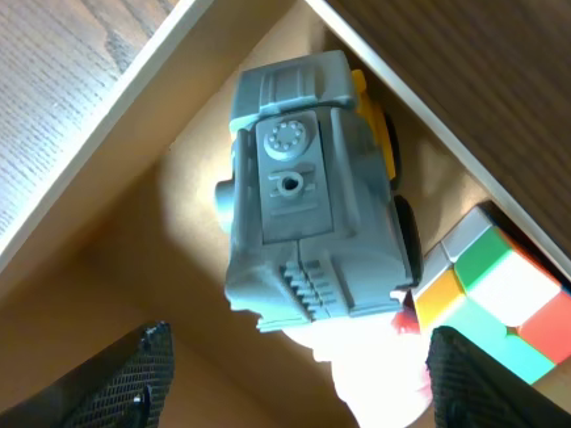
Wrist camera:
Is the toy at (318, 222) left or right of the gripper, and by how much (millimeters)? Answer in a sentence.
For the fingers to line up with the toy at (318, 222), the hand should shift 5 millimeters to the right.
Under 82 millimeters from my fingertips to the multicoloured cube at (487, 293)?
No
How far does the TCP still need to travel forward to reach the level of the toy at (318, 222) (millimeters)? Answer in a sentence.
The approach depth from the fingertips to the toy at (318, 222) is about 27 millimeters.
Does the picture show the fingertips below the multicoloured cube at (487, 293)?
Yes.
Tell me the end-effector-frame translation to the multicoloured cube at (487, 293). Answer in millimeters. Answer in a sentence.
The gripper should go 77 millimeters to the right, 36 millimeters down and 71 millimeters forward.
